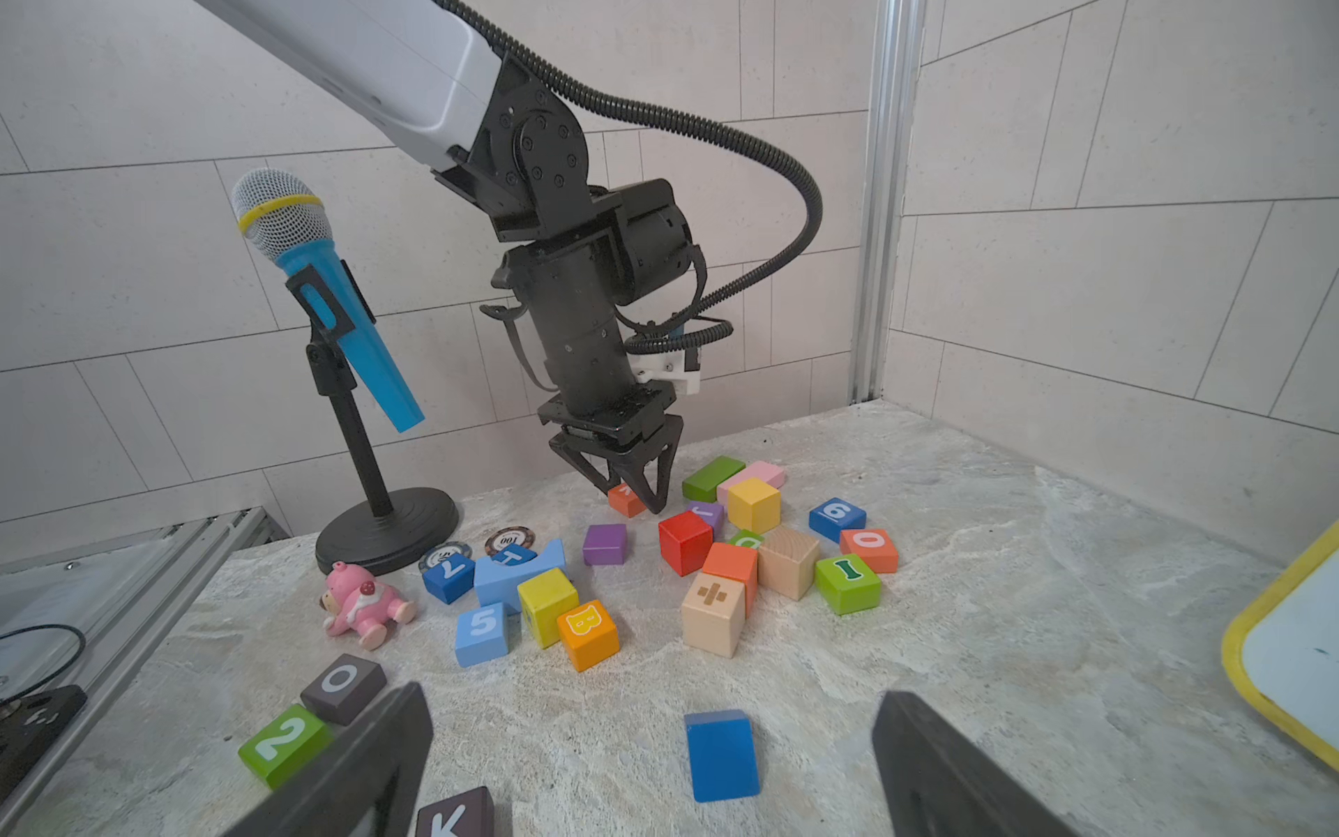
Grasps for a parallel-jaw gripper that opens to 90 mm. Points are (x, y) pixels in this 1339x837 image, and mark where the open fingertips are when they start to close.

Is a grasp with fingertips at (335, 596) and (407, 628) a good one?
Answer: Yes

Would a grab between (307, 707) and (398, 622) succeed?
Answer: No

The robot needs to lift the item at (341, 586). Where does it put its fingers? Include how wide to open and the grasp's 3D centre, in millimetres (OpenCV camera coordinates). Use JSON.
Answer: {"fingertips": [[328, 643], [398, 588]], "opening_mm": 54, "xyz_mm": [-202, 112, 335]}

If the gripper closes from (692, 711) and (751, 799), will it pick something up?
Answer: No

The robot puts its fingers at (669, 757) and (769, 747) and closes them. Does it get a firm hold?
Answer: Yes

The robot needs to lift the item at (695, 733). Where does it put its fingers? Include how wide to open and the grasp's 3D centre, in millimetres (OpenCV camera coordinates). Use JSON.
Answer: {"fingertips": [[663, 746], [773, 746]], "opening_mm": 54, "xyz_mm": [35, 139, 232]}

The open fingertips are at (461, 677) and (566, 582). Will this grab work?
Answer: No

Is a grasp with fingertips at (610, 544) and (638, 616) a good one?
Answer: No

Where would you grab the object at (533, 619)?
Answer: [[448, 651], [584, 600]]

